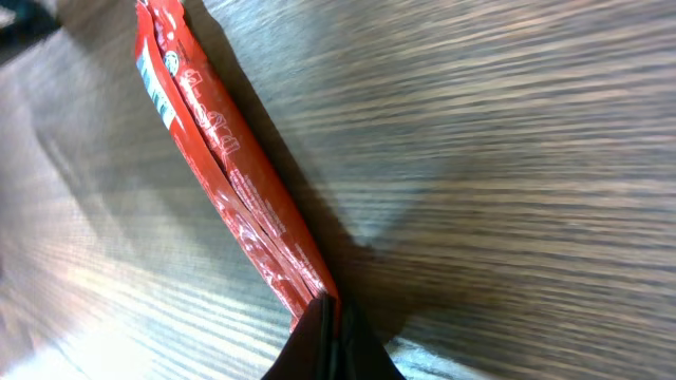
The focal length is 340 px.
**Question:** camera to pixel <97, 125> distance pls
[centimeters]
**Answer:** approximately 16.9cm

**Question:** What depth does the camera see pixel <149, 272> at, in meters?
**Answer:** approximately 0.173m

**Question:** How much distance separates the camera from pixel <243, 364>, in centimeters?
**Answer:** approximately 14.3cm

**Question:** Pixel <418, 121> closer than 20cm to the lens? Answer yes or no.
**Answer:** yes

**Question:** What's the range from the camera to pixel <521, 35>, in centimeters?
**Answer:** approximately 6.4cm

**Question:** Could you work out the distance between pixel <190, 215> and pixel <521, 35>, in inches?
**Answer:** approximately 5.0in

